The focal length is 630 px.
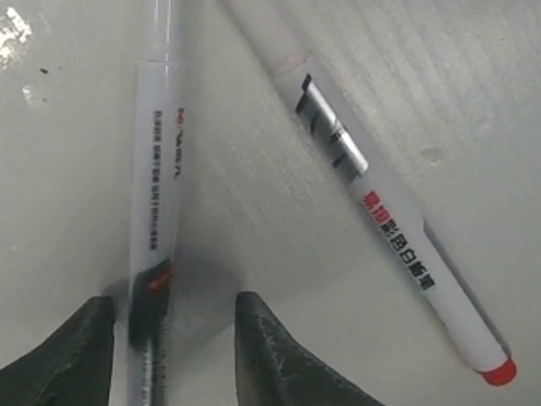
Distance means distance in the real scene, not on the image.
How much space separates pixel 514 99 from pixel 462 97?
1.2 centimetres

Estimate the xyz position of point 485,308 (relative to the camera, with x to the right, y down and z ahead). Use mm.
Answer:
(54, 26, 163)

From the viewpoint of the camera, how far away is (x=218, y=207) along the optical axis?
141 millimetres

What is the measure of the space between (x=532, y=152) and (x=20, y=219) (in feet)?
0.382

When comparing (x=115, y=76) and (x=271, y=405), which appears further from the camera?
(x=115, y=76)

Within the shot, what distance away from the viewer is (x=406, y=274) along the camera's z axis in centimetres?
15.6

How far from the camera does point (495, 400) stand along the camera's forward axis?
178 mm

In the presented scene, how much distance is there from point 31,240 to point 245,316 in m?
0.051

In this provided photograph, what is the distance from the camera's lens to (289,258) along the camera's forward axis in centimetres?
14.9

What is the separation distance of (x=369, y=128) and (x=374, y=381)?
0.070 m

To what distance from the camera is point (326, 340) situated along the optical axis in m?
0.160

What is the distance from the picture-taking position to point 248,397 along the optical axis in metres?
0.136

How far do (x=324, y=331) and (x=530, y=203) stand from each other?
0.058 meters

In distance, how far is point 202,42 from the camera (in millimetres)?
126

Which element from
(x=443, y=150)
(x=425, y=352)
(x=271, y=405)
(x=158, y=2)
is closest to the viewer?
(x=271, y=405)

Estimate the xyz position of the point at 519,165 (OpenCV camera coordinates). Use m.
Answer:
(0.057, -0.009, 0.149)

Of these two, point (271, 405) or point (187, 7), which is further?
point (187, 7)

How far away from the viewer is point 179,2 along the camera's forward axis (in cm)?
12.1

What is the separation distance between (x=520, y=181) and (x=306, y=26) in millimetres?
63

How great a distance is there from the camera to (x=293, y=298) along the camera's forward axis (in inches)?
6.04

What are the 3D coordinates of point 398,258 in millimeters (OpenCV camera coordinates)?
(29, 13, 146)

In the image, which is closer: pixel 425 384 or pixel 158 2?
pixel 158 2

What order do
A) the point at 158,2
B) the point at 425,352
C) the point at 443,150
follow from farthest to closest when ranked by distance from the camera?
the point at 425,352, the point at 443,150, the point at 158,2
